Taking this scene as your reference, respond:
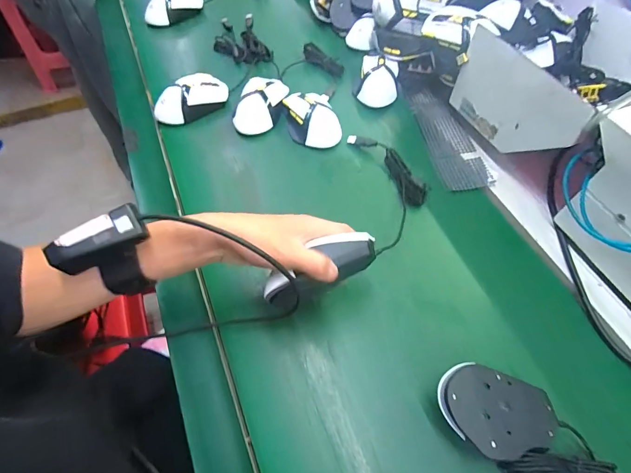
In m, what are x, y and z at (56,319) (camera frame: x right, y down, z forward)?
(-0.237, 0.076, 0.330)

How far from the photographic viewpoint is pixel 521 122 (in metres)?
0.473

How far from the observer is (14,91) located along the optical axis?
2.167 metres

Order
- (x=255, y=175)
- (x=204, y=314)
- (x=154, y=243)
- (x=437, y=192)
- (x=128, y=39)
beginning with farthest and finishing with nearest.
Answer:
(x=128, y=39), (x=255, y=175), (x=437, y=192), (x=204, y=314), (x=154, y=243)

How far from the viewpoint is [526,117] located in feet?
1.528

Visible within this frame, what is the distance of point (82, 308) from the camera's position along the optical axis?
0.335 m

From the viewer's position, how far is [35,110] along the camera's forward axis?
6.479ft

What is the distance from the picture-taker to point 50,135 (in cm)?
183.2

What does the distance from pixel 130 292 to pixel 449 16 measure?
56.8cm

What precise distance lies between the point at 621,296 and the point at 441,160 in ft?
0.946

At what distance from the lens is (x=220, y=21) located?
76.2 centimetres

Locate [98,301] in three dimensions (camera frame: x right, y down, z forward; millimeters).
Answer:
(-204, 61, 338)

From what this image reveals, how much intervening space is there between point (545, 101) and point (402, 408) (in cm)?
39.7

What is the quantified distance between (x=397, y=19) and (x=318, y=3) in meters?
0.215

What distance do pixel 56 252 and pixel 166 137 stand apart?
372mm

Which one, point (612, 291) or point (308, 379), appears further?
point (612, 291)

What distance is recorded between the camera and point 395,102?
62.7 cm

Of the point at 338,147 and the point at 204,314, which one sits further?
the point at 338,147

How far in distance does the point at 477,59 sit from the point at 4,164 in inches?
84.29

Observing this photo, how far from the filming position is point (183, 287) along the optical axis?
43.0 cm

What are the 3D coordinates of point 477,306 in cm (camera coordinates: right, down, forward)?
(19.8, 8.5, 43.9)

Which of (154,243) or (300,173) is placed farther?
(300,173)

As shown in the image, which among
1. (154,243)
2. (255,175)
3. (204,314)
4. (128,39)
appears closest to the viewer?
(154,243)
